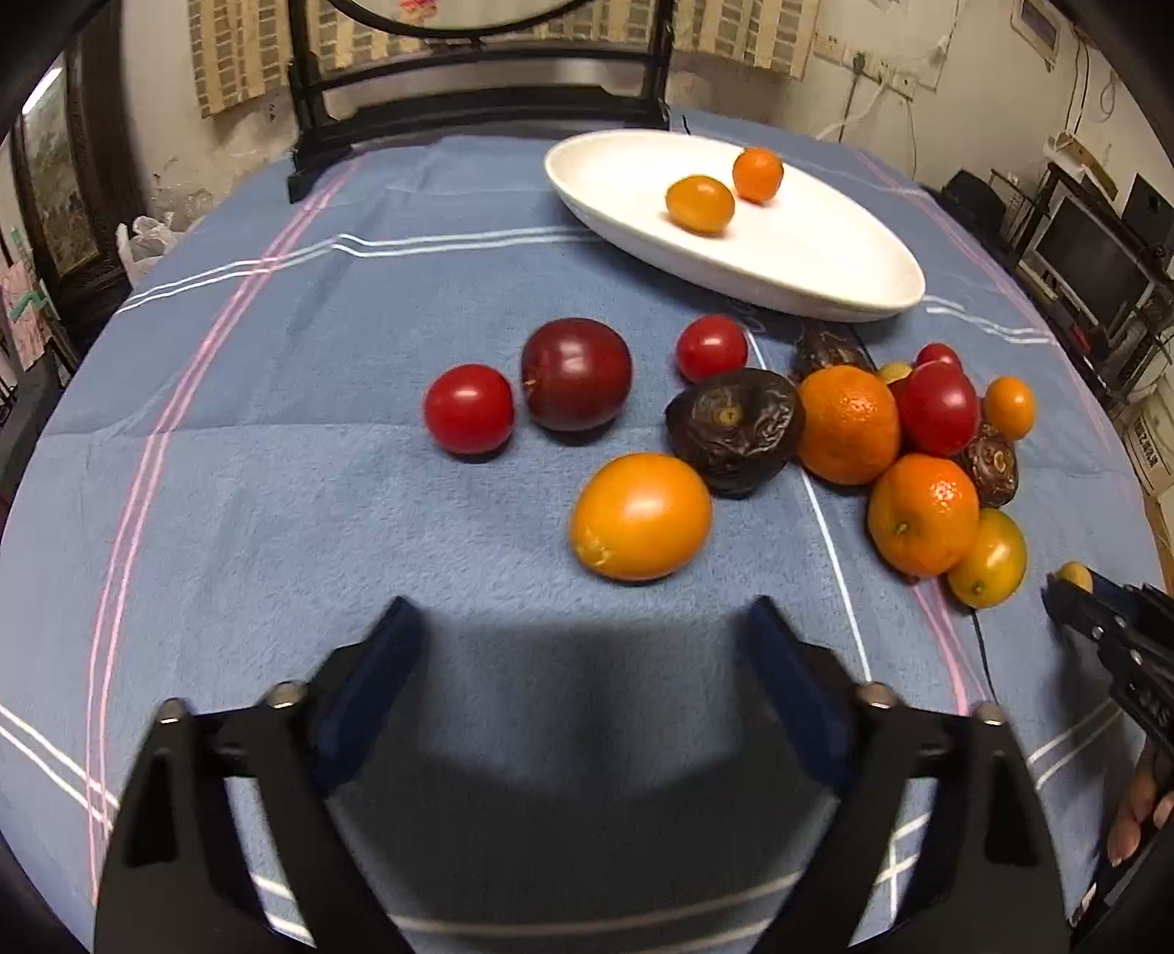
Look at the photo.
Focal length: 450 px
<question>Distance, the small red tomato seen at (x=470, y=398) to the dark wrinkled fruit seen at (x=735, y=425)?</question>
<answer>around 83 mm</answer>
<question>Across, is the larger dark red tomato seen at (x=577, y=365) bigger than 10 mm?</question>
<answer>yes</answer>
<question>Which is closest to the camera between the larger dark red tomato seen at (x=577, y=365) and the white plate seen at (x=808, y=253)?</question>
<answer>the larger dark red tomato</answer>
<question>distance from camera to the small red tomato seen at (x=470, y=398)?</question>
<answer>around 135 mm</answer>
